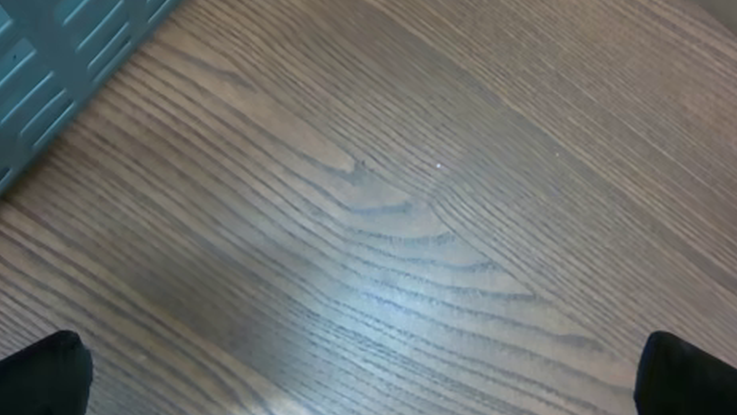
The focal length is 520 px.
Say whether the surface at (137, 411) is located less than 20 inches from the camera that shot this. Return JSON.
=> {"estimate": true}
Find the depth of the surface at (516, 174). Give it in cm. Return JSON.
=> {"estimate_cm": 32.2}
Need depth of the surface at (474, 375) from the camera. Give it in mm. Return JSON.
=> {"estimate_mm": 299}
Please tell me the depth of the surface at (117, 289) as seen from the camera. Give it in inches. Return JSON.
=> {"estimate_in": 10.0}
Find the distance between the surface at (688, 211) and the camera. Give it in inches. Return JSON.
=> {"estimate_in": 13.9}
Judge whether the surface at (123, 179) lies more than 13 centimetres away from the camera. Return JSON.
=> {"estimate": true}
